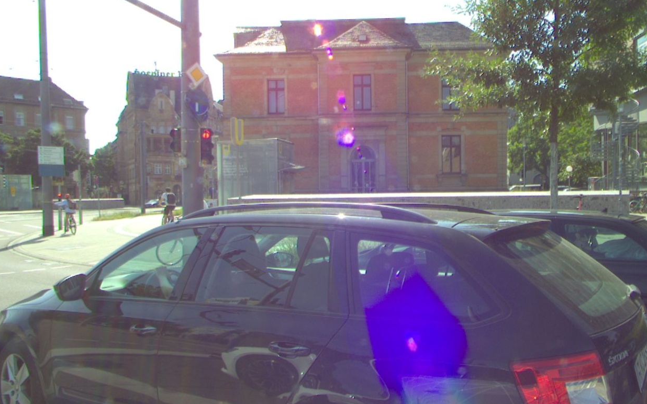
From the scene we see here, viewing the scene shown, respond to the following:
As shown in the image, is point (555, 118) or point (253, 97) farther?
point (253, 97)

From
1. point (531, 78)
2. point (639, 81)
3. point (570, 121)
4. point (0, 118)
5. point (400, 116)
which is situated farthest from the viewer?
point (0, 118)

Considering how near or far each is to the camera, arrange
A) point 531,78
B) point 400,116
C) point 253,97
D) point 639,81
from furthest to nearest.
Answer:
1. point 253,97
2. point 400,116
3. point 531,78
4. point 639,81

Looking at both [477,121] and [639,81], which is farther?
[477,121]

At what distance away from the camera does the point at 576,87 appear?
6199mm

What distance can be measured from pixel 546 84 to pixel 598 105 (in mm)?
758

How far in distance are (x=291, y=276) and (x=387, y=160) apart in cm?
3141

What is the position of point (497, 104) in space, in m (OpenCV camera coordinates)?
(2.78, -1.49, 8.00)

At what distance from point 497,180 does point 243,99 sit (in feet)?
61.4

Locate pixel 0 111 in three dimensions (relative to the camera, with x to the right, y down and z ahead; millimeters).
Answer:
(-48278, -13051, 82509)

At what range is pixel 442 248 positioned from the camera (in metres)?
2.05

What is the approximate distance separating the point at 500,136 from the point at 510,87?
28.5 metres

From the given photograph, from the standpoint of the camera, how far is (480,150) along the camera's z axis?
35.0 m

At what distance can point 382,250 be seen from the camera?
2267 mm

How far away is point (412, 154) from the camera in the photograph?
3562 centimetres

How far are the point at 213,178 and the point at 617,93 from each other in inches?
795

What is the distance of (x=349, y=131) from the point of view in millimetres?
35360

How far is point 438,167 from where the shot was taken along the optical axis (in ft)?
116

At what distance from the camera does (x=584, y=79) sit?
6.18 meters

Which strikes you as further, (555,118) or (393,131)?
(393,131)

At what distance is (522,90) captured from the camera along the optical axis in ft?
24.0

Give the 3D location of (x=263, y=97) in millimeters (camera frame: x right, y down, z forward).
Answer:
(-4189, -7133, 37079)

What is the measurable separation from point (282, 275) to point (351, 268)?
71 cm
